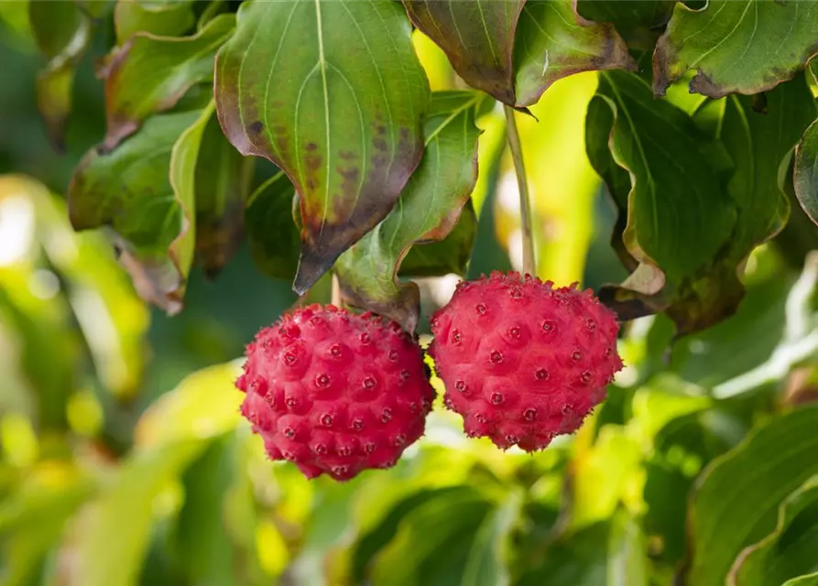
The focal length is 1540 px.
- farther item, the spot at 165,53 vs the drooping leaf located at 416,212: spot at 165,53
- depth to the large green leaf located at 696,199 (centimeters): 19.8
- the spot at 479,316 depth estimate (centimeters): 18.6
- estimated 3D distance, the green stem located at 523,195 to the drooping leaf located at 416,212 (centimeters): 1.9
- the red bumpy fruit located at 334,391 distance from viewpoint (centimeters): 19.2
